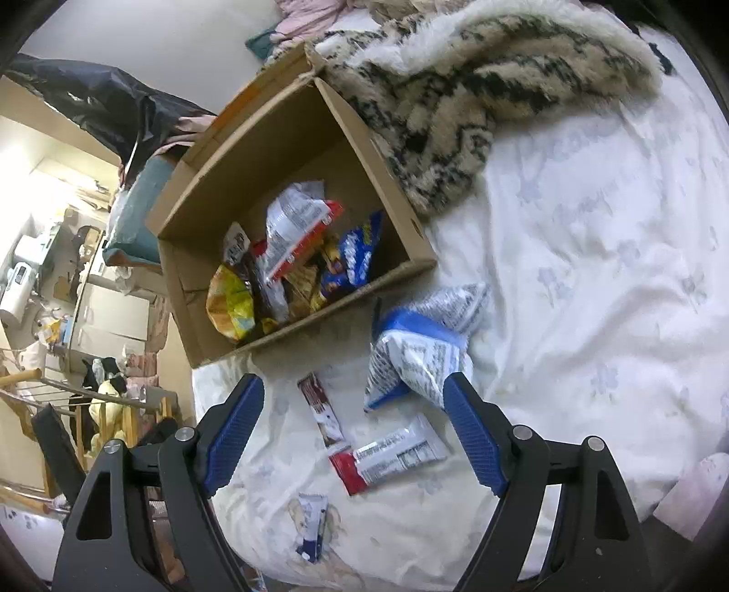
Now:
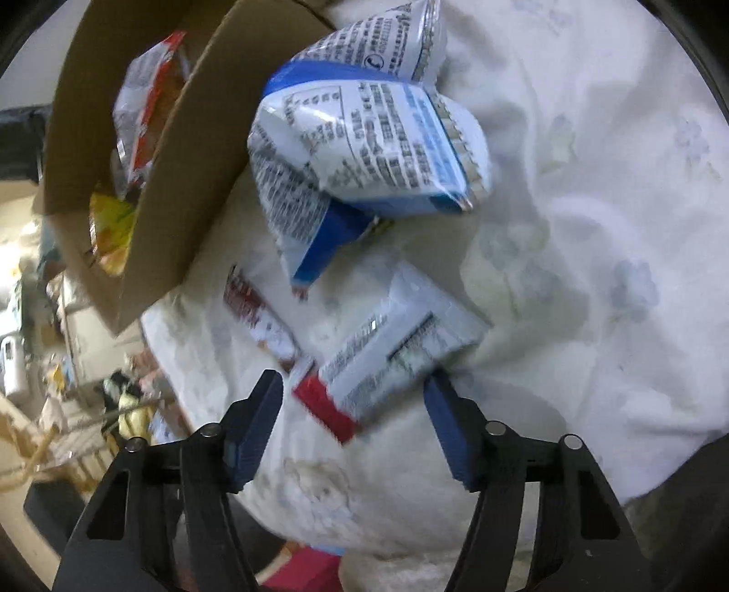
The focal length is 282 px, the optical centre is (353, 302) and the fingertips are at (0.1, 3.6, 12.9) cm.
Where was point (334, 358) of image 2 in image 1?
[367, 447]
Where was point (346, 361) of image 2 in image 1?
[373, 451]
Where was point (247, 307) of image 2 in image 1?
[317, 399]
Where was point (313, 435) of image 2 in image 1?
[329, 487]
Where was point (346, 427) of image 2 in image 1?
[356, 486]
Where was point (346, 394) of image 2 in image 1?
[366, 468]
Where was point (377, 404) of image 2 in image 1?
[383, 477]
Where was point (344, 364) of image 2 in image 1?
[371, 452]
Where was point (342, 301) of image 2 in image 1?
[380, 420]
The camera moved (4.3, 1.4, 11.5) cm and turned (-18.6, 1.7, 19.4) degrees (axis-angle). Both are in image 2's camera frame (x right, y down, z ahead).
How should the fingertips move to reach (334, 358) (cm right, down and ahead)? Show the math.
In image 1: (367, 447)
Lens distortion: too large to triangulate
Depth by eye: about 13.6 cm
Right of the camera = (x - centre x) * depth / focal length = (334 - 353) * 13.6 / 282 = -0.9 cm
Down from the camera = (y - centre y) * depth / focal length = (358 - 302) * 13.6 / 282 = 2.7 cm
Offset = (right, down, depth) - fingertips = (-0.9, 2.7, 13.6) - (0.1, 3.6, 12.9) = (-1.0, -0.9, 0.7) cm
Between the fingers? maybe
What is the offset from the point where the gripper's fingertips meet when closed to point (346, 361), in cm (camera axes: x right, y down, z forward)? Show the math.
In image 1: (373, 451)
Lens distortion: too large to triangulate
Depth by eye: about 12.8 cm
Right of the camera = (x - centre x) * depth / focal length = (346 - 353) * 12.8 / 282 = -0.3 cm
Down from the camera = (y - centre y) * depth / focal length = (361 - 302) * 12.8 / 282 = 2.7 cm
Offset = (right, down, depth) - fingertips = (-0.3, 2.7, 12.8) - (0.1, 3.6, 12.9) = (-0.4, -0.9, -0.1) cm
Between the fingers? yes
